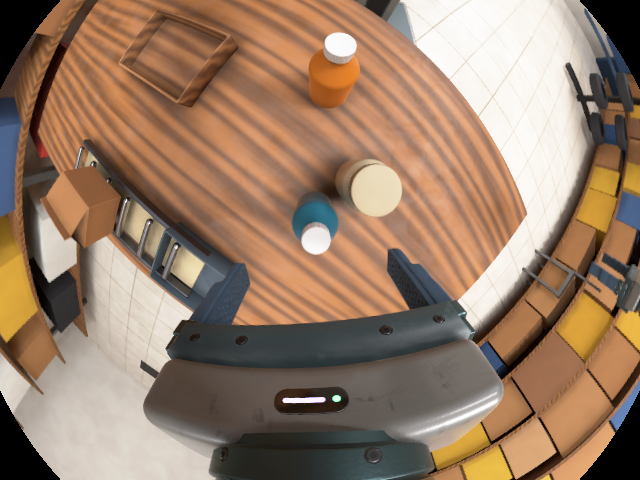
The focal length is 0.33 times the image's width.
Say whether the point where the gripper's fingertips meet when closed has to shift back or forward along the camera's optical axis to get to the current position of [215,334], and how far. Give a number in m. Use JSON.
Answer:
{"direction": "back", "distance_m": 0.094}

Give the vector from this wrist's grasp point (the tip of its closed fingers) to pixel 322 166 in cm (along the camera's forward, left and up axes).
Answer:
(14.5, -0.6, 13.2)

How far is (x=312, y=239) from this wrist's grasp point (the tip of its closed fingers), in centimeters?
4.4

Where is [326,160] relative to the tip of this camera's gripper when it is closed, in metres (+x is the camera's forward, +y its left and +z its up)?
(0.142, -0.012, 0.141)

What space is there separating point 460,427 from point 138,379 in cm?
402.8

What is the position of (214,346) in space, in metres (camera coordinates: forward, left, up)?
(0.063, 0.037, -0.038)

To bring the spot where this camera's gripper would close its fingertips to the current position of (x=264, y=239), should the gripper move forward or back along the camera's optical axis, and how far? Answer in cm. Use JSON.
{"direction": "forward", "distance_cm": 18.5}

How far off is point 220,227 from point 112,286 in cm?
206.4

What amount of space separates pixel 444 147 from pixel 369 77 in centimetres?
17.0

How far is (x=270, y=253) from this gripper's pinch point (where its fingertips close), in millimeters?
211

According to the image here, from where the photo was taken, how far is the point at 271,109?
0.272 metres

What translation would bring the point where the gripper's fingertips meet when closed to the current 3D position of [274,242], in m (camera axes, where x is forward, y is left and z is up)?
(0.187, 0.073, 0.017)

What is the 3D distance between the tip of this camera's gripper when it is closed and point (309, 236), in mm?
45

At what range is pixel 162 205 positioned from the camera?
31.5 centimetres

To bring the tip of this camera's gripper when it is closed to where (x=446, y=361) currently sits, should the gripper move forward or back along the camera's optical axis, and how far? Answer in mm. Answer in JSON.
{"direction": "back", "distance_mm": 115}

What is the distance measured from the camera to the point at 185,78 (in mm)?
232

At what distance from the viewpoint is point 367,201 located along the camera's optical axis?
21.9 cm

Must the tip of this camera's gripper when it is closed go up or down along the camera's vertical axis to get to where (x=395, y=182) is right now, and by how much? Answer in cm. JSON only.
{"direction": "up", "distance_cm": 8.3}

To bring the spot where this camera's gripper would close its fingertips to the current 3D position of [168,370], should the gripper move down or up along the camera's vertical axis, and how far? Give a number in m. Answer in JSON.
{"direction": "down", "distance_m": 0.022}

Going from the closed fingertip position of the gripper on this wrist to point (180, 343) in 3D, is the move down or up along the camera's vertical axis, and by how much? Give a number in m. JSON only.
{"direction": "down", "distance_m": 0.018}
